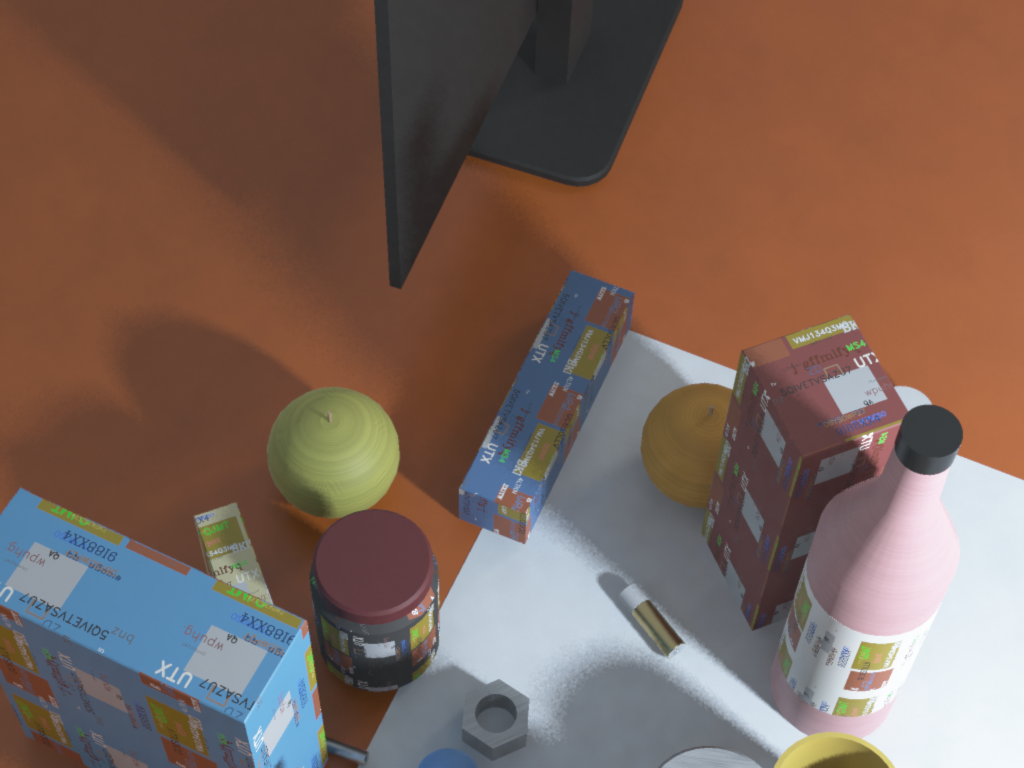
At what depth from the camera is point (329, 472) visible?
3.912 feet

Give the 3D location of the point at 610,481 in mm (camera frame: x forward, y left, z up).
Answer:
(1269, -64, -63)

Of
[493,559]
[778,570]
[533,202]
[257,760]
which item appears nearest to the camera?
[257,760]

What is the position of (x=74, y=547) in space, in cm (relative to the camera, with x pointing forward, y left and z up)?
(100.6, 22.5, -8.4)

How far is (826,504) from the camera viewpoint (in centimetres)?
109.6

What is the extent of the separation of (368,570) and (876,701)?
0.303 m

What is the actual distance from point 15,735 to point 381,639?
9.29 inches

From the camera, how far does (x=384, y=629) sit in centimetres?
111.2

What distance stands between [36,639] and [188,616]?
8.4 centimetres

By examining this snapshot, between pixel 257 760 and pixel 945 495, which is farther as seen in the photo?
pixel 945 495

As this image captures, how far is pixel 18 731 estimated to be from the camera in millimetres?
1168

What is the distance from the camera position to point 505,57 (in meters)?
1.339

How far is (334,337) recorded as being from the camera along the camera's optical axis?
52.15 inches

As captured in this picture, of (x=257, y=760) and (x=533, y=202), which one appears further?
(x=533, y=202)

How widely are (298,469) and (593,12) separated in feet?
1.560

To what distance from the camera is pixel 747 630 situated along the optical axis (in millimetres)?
1214

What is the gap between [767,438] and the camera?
107.5cm

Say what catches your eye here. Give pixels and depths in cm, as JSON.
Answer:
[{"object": "box", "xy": [794, 456], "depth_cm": 104.3}]
